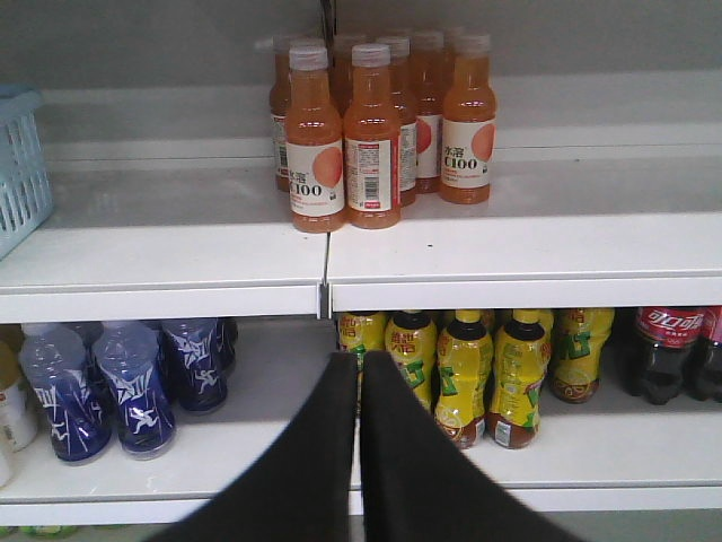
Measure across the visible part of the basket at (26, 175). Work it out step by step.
True span ≈ 16.6 cm
Edges: (26, 87), (26, 235)
Span in pixels = 235 - 87 = 148 px
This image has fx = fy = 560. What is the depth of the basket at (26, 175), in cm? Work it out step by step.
Distance = focal length * true span / span in pixels = 560 * 16.6 / 148 = 62.8 cm
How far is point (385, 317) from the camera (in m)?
0.720
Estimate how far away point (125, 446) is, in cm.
72.7
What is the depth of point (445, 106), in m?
0.676
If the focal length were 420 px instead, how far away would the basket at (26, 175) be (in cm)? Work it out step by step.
Distance = focal length * true span / span in pixels = 420 * 16.6 / 148 = 47.1 cm
